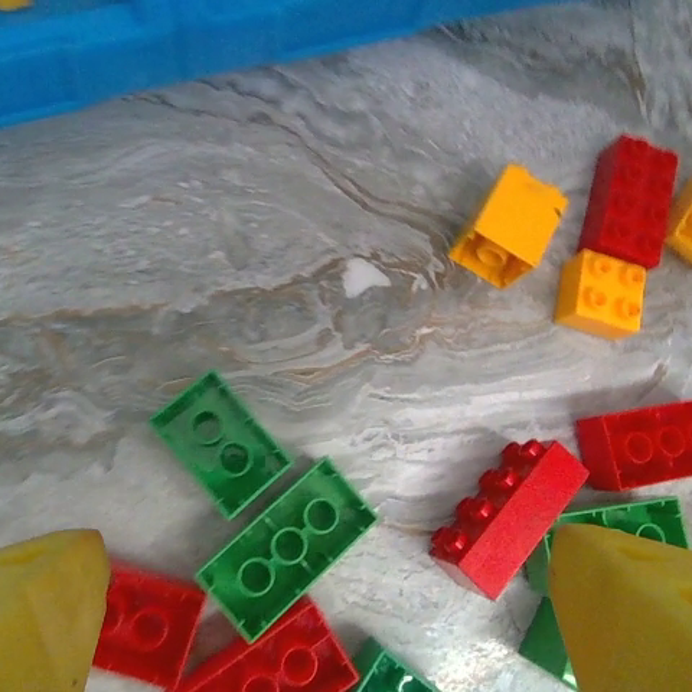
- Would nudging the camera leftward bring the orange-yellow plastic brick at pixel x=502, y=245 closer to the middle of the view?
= no
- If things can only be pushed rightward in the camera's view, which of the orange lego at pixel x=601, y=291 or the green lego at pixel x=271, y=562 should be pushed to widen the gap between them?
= the orange lego
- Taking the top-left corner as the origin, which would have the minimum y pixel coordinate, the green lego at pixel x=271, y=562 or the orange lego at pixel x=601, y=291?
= the orange lego
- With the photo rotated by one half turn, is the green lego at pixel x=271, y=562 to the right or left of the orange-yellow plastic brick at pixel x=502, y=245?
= right
